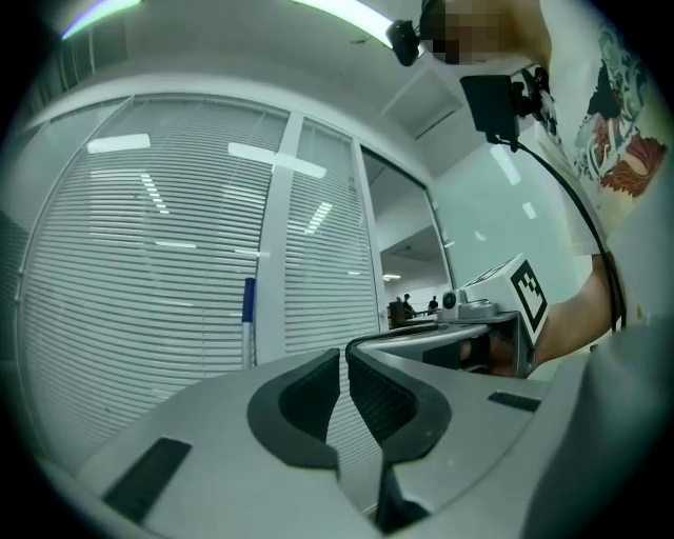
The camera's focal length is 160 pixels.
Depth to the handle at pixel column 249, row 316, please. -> 381 mm.
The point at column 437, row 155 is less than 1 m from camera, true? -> Nope
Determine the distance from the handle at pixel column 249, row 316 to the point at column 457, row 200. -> Best guess: 1723 mm.
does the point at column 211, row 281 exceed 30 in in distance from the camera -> Nope
